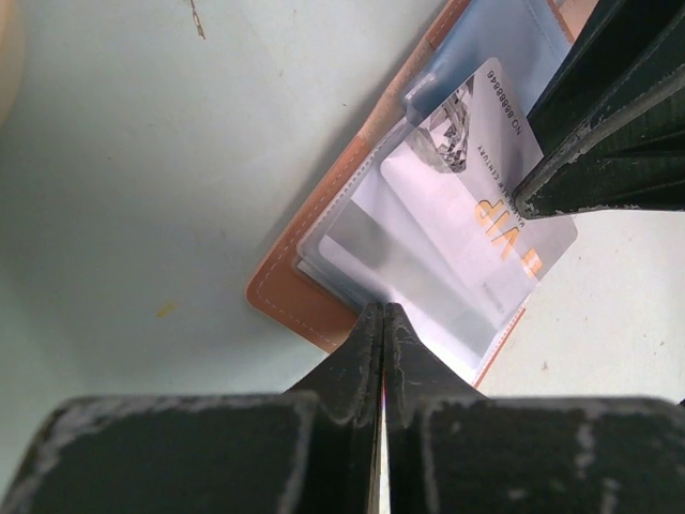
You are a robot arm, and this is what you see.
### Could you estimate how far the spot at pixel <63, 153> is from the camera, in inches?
About 4.3 inches.

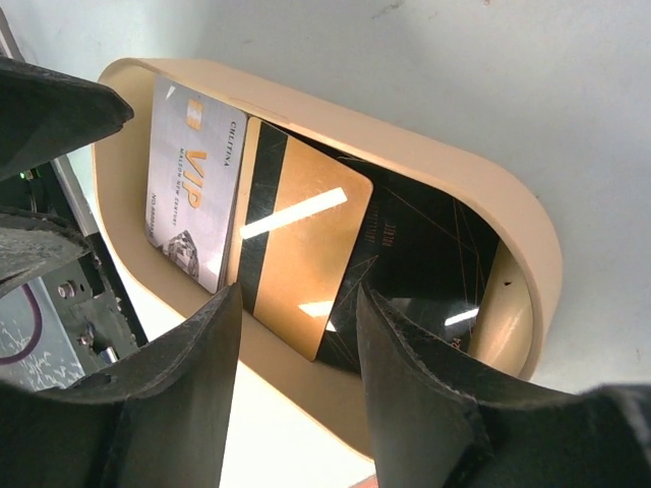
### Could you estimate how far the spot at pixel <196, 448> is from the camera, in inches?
About 3.3 inches.

